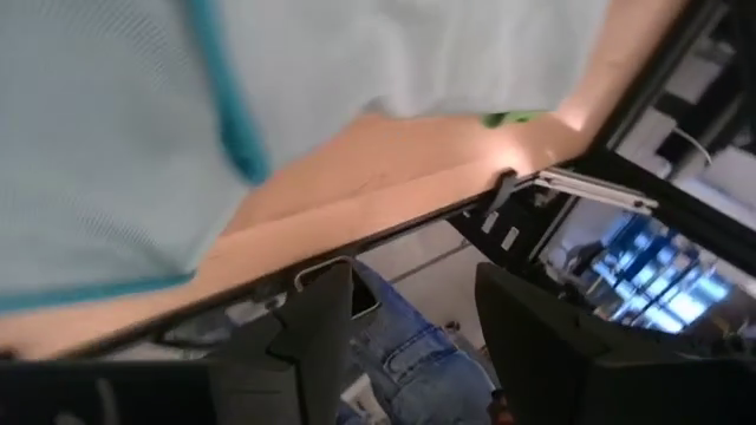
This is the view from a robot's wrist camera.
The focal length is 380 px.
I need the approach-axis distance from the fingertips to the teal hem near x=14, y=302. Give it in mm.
15
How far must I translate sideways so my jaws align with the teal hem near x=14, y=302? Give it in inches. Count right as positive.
-5
